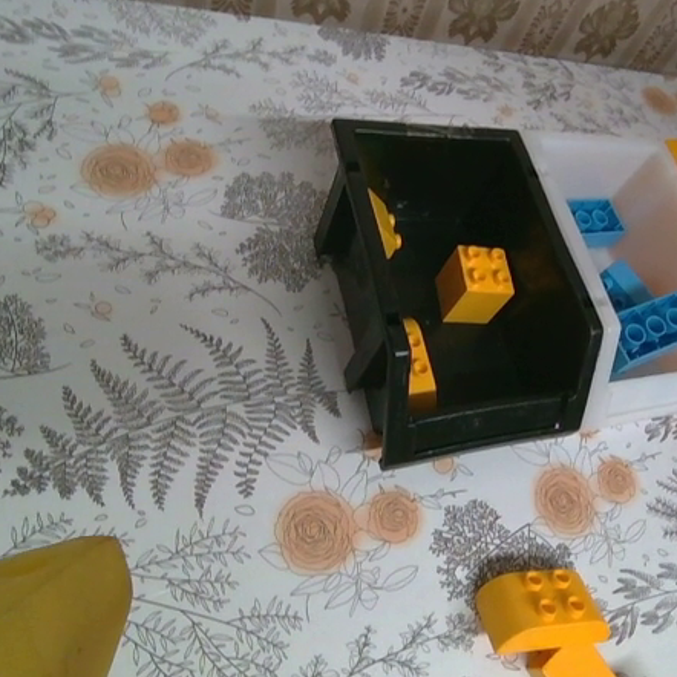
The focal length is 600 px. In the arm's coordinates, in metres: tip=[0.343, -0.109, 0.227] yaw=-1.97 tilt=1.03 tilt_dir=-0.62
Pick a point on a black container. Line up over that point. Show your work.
Black container: pixel (515, 374)
Where the gripper would land: (265, 647)
Gap right in the image: about 0.136 m
Gap up in the image: about 0.154 m
Image right, in the arm's axes = (cos(yaw), sin(yaw)) = (cos(-1.97), sin(-1.97)) = (-0.389, -0.921)
Image up, in the arm's axes = (-sin(yaw), cos(yaw)) = (0.921, -0.389)
Move = gap right * image right + gap up * image up = 0.136 * (-0.389, -0.921) + 0.154 * (0.921, -0.389) = (0.089, -0.185) m
Target = tip + move = (0.343, -0.109) + (0.089, -0.185) = (0.432, -0.294) m
Distance to move = sqrt(0.089^2 + (-0.185)^2) = 0.205 m
Lined up to begin with (within 0.02 m)? 0.205 >= 0.02, so no
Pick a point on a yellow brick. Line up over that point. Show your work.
Yellow brick: pixel (474, 279)
Where the gripper would land: (265, 647)
Gap right in the image: about 0.092 m
Gap up in the image: about 0.188 m
Image right, in the arm's axes = (cos(yaw), sin(yaw)) = (cos(-1.97), sin(-1.97)) = (-0.389, -0.921)
Image up, in the arm's axes = (-sin(yaw), cos(yaw)) = (0.921, -0.389)
Move = gap right * image right + gap up * image up = 0.092 * (-0.389, -0.921) + 0.188 * (0.921, -0.389) = (0.137, -0.158) m
Target = tip + move = (0.343, -0.109) + (0.137, -0.158) = (0.480, -0.267) m
Distance to move = sqrt(0.137^2 + (-0.158)^2) = 0.209 m
Lined up to begin with (within 0.02 m)? 0.209 >= 0.02, so no
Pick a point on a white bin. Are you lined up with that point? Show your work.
White bin: pixel (671, 247)
Where the gripper would land: (265, 647)
Gap right in the image: about 0.238 m
Gap up in the image: about 0.241 m
Image right, in the arm's axes = (cos(yaw), sin(yaw)) = (cos(-1.97), sin(-1.97)) = (-0.389, -0.921)
Image up, in the arm's axes = (-sin(yaw), cos(yaw)) = (0.921, -0.389)
Move = gap right * image right + gap up * image up = 0.238 * (-0.389, -0.921) + 0.241 * (0.921, -0.389) = (0.129, -0.313) m
Target = tip + move = (0.343, -0.109) + (0.129, -0.313) = (0.472, -0.422) m
Distance to move = sqrt(0.129^2 + (-0.313)^2) = 0.339 m
Lined up (within 0.02 m)? 0.339 >= 0.02, so no
